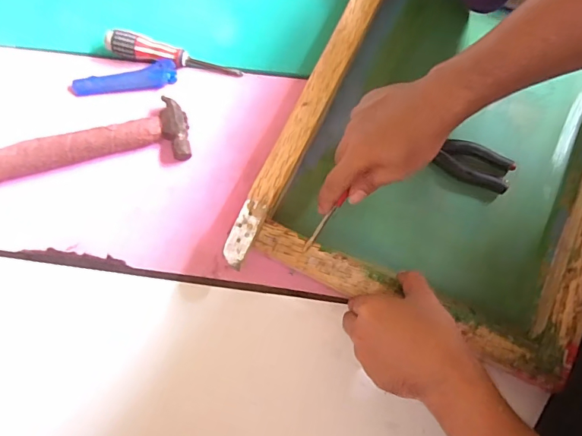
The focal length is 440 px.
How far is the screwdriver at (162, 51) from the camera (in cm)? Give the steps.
Edges: (104, 39), (243, 73)
Actual span across the view ≈ 18.5 cm
Span in pixels = √((243 - 104)² + (73 - 39)²) = 143 px
Depth = focal length · actual span / span in pixels = 440 · 18.5 / 143 = 56.9 cm
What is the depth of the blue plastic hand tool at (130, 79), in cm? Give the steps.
Edges: (72, 94), (176, 70)
Actual span across the view ≈ 13.8 cm
Span in pixels = √((176 - 72)² + (94 - 70)²) = 107 px
Depth = focal length · actual span / span in pixels = 440 · 13.8 / 107 = 56.7 cm
